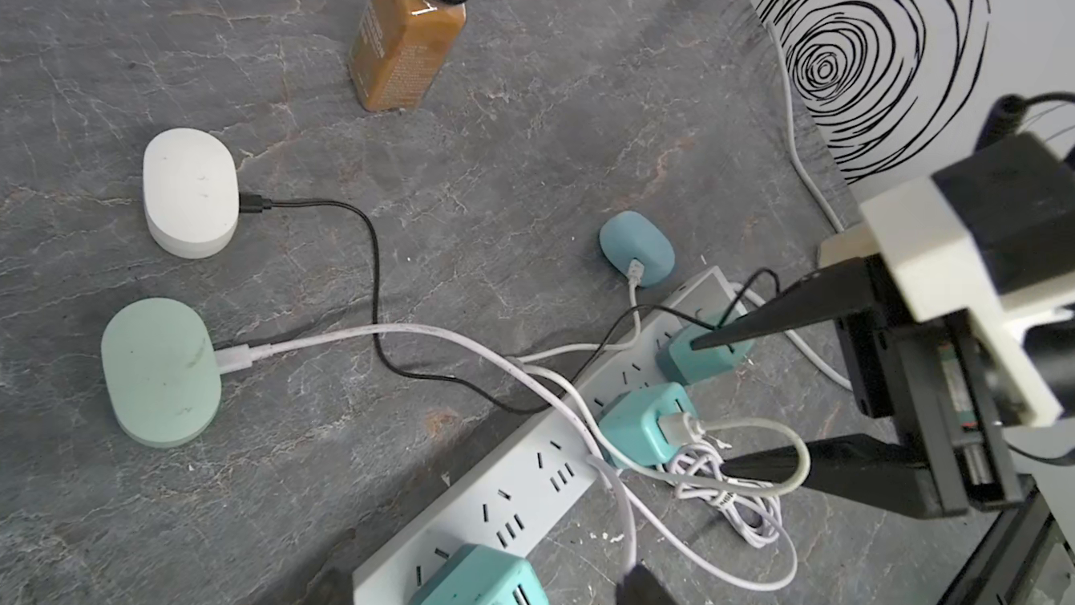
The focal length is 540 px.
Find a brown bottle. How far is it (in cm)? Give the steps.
Location: (416, 13)
Edges: (370, 2), (457, 35)
Apparent span = √((457 - 370)² + (35 - 2)²) = 93 px
Real span ≈ 5.2 cm
Distance = focal length × real span / apparent span = 540 × 5.2 / 93 = 30.2 cm
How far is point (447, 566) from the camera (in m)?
0.240
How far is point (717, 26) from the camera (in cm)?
65.5
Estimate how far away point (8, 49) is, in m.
0.265
